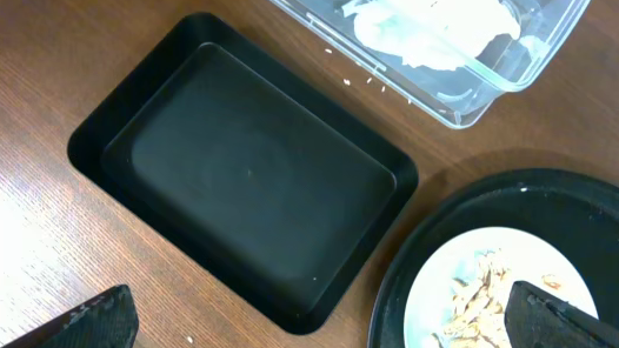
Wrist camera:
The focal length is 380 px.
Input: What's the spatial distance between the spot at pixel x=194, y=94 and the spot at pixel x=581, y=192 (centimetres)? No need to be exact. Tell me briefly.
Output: ~41 cm
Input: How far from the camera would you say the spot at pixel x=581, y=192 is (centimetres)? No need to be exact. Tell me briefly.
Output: It's about 38 cm away.
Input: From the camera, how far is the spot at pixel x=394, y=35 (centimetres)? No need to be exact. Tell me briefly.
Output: Its depth is about 37 cm.
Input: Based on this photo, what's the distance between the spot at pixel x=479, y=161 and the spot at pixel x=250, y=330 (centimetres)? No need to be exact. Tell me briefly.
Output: Estimated: 28 cm.
